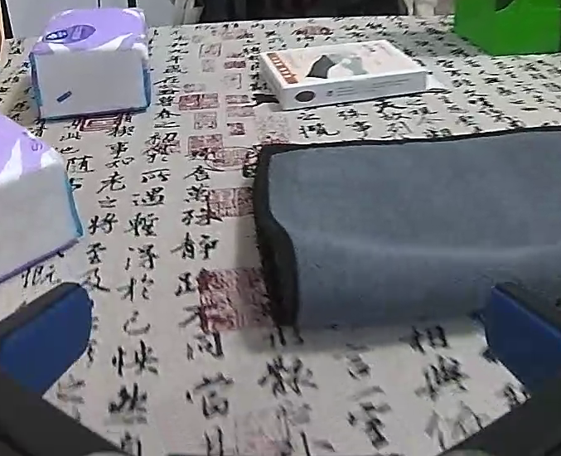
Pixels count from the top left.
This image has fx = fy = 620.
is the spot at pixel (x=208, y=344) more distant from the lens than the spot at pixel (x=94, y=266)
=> No
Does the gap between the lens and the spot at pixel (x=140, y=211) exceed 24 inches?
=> No
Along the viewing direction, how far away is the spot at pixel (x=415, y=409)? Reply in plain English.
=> The depth at the spot at pixel (x=415, y=409) is 9.9 inches.
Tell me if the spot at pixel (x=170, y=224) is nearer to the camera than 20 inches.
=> Yes
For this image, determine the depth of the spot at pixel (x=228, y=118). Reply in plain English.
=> The spot at pixel (x=228, y=118) has a depth from the camera of 19.9 inches.
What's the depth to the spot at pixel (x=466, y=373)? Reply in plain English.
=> The distance from the camera to the spot at pixel (x=466, y=373) is 10.5 inches.
